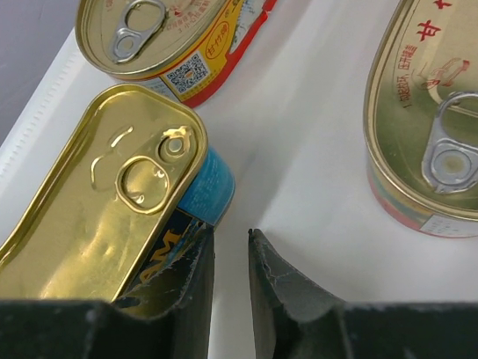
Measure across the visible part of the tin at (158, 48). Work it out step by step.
Real span: about 7.7 cm
Edge pixels: (79, 48), (246, 48)
Span in the image = 246 - 79 = 167 px
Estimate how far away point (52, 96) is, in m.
0.20
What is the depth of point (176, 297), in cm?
7.9
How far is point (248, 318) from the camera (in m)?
0.14
